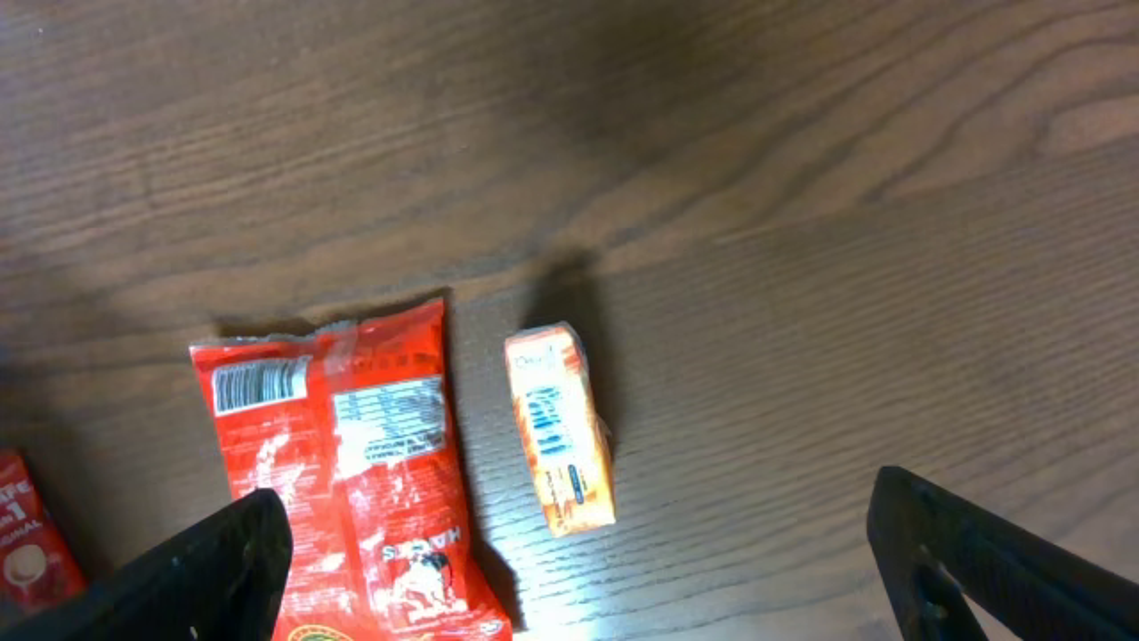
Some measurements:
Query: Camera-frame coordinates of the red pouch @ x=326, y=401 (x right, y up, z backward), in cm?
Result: (-9.6, -3.4, -23.2)
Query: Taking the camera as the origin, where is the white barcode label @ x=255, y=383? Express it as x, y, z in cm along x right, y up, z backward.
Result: (-12.6, -2.7, -23.5)
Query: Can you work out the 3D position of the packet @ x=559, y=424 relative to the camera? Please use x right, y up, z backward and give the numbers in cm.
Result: (-0.2, -3.8, -20.8)
